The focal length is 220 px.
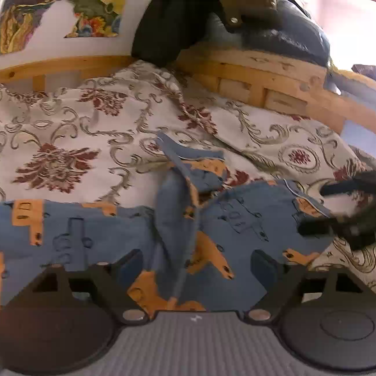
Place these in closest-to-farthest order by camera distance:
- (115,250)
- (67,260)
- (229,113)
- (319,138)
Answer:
(67,260)
(115,250)
(319,138)
(229,113)

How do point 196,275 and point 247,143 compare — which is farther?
point 247,143

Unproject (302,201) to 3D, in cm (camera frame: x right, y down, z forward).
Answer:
(17.7, 1.9, 30.1)

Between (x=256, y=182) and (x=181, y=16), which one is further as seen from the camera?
(x=181, y=16)

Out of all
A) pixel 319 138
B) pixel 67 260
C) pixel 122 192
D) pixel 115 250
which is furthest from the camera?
pixel 319 138

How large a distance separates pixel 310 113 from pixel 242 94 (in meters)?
0.242

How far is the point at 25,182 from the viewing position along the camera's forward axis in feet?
0.915

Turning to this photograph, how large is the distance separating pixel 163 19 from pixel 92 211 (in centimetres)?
66.7

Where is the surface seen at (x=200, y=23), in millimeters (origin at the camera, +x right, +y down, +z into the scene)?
(32, -545, 559)

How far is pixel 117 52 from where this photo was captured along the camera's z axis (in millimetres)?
751

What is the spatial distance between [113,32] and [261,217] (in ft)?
3.015

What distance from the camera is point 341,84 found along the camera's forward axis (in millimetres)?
423

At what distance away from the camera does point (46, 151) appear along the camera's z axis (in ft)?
1.233

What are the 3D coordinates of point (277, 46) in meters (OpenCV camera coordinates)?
(0.263, -0.435, 0.509)

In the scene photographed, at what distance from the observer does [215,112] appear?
0.505 metres

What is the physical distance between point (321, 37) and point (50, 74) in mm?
879

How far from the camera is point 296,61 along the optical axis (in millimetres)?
504

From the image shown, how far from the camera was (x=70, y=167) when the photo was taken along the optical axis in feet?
1.059

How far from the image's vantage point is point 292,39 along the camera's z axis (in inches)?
18.14

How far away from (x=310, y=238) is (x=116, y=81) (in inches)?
27.15

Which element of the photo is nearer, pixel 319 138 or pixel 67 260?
pixel 67 260

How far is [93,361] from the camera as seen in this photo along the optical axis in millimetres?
37

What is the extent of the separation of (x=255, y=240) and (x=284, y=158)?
22.0 centimetres
